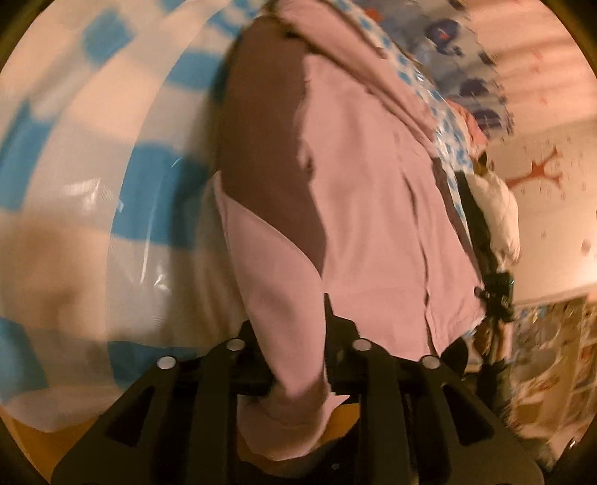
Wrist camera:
* **more distant of pixel (x=308, y=366) / pixel (x=156, y=91):** Pixel (x=156, y=91).
* **more distant of pixel (x=169, y=196) / pixel (x=108, y=321):** Pixel (x=169, y=196).
* **more distant of pixel (x=308, y=360) / pixel (x=175, y=170):** Pixel (x=175, y=170).
* **point-to-point distance pixel (x=308, y=360)–pixel (x=108, y=321):** 96 mm.
* **pixel (x=192, y=117) distance from lens:** 123 mm.
